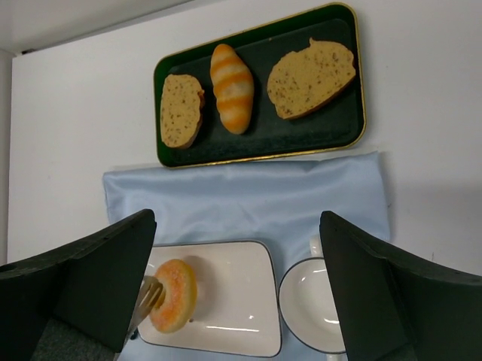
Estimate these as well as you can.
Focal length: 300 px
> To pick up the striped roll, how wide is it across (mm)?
58 millimetres
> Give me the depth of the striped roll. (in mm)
397 millimetres
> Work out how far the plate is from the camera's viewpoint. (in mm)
414 millimetres
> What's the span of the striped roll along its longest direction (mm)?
127 millimetres
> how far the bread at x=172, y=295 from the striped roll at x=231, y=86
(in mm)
293 millimetres
